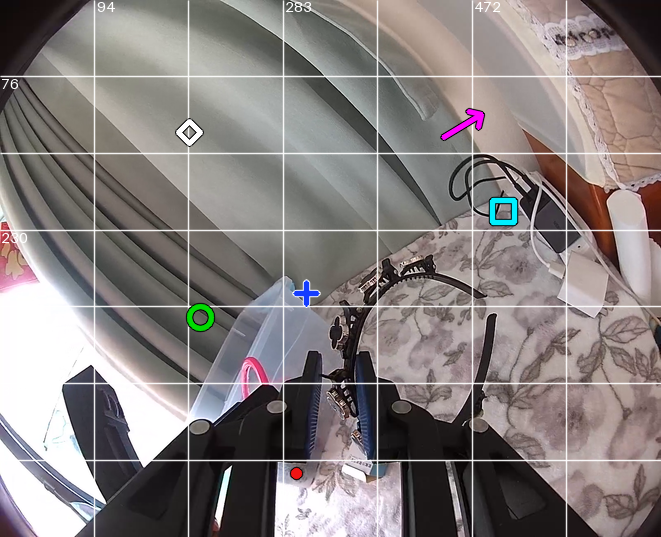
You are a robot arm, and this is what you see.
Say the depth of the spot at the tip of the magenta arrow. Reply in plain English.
The photo places the spot at the tip of the magenta arrow at a depth of 10.7 in.

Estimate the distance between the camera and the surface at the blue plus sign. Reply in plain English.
The surface at the blue plus sign is at a depth of 24.8 in.

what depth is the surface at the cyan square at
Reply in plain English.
The surface at the cyan square is at a depth of 13.0 in.

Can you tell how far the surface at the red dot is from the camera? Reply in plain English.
The distance from the camera to the surface at the red dot comes out to 11.0 in.

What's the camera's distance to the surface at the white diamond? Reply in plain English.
Measured from the camera, the surface at the white diamond is 13.1 in away.

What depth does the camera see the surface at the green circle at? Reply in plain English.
Looking through the camera, the surface at the green circle is about 21.5 in away.

